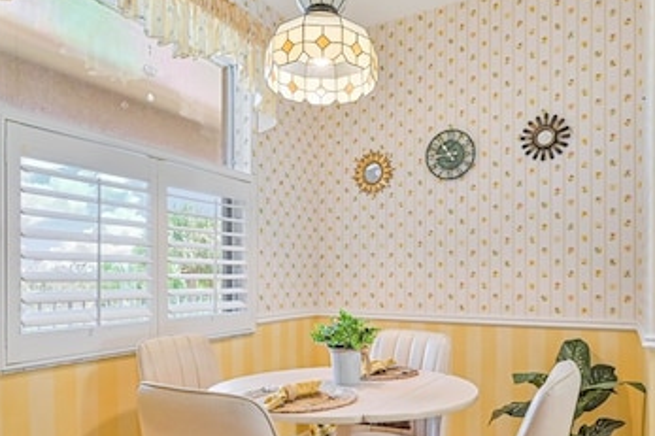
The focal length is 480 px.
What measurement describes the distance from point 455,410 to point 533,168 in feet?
6.37

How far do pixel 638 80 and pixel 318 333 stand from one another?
2.27m

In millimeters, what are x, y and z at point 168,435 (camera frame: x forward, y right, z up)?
(1082, -372, -514)

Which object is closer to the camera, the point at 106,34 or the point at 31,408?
the point at 31,408

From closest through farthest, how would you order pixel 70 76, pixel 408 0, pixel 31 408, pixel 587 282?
pixel 31 408
pixel 70 76
pixel 587 282
pixel 408 0

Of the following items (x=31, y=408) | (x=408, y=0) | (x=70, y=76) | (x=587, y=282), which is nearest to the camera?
(x=31, y=408)

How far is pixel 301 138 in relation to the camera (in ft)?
11.8

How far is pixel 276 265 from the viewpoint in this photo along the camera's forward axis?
10.6 ft

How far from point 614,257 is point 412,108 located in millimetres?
1601

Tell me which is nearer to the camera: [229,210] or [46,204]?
[46,204]

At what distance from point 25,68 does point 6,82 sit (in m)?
0.12

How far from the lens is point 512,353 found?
2.85 metres

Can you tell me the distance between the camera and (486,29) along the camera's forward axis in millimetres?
3231

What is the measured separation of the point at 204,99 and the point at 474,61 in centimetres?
171

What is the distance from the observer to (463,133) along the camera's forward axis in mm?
3214

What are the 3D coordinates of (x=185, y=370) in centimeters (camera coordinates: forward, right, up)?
(211, -63, -70)

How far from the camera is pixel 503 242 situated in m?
3.00

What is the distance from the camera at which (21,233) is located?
1855 mm

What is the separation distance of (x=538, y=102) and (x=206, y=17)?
195 cm

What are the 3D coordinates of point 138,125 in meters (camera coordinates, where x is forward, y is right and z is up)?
(2.53, -0.94, 0.44)

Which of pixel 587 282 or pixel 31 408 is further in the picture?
pixel 587 282

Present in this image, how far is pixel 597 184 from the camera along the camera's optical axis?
2756 mm

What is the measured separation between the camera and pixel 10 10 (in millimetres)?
2074
